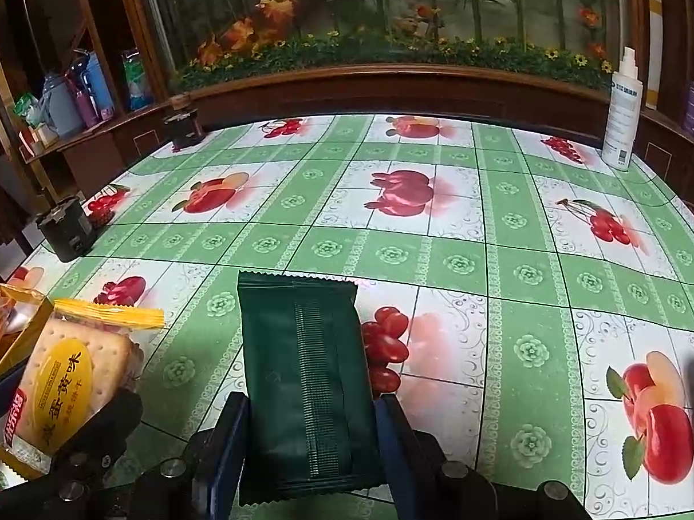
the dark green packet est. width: 1.7 inches
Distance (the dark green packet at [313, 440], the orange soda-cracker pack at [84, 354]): 4.4 inches
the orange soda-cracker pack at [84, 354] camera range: 5.5 inches
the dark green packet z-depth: 4.4 inches
